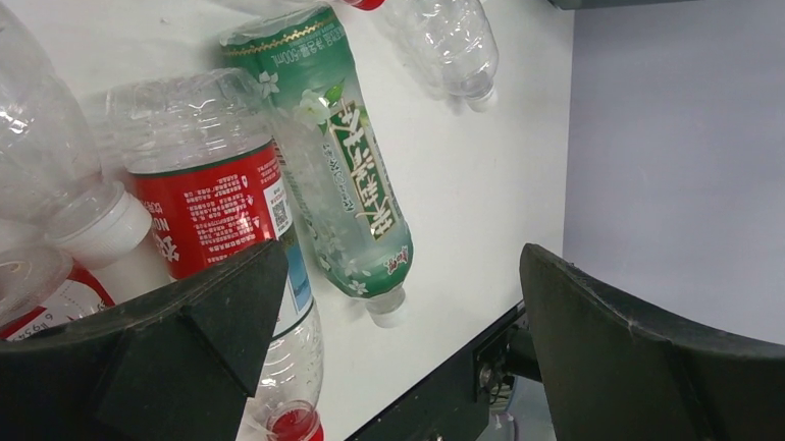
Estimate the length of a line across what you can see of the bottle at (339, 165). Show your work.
Real size ≈ 5.5 cm
Edges: (291, 188), (378, 148)
Size in pixels = √((378 - 291)² + (188 - 148)²) = 96 px
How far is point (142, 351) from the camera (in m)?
0.073
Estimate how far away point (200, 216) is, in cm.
18.6
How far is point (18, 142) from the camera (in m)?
0.138
